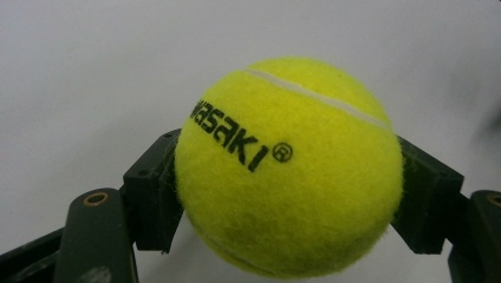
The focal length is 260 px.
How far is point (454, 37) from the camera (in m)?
0.255
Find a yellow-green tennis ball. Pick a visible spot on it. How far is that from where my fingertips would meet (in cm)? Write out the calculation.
Where the fingertips would meet: at (273, 146), depth: about 11.2 cm
Yellow-green tennis ball: at (290, 156), depth: about 4.3 cm
Forward = object depth - fingertip depth = 4.3 - 11.2 = -6.9 cm
Right of the fingertips: about -0.3 cm
Down from the fingertips: about 0.1 cm
Straight-line distance = sqrt(forward^2 + right^2 + down^2) = sqrt((-6.9)^2 + (-0.3)^2 + 0.1^2) = 6.9 cm
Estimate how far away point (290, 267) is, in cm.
4.9
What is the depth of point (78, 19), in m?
0.167
